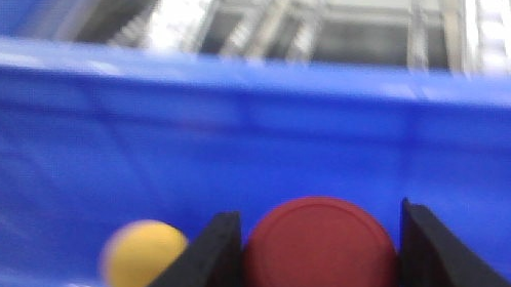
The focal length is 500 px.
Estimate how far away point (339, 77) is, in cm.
19.4
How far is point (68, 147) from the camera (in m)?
0.25
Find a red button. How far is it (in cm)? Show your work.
Location: (319, 258)
Edges: (243, 271), (397, 271)
Size in pixels = 397 - 243 = 154 px
Physical size ≈ 3.3 cm
Depth = focal length * physical size / size in pixels = 500 * 3.3 / 154 = 10.7 cm
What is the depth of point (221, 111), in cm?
20.8
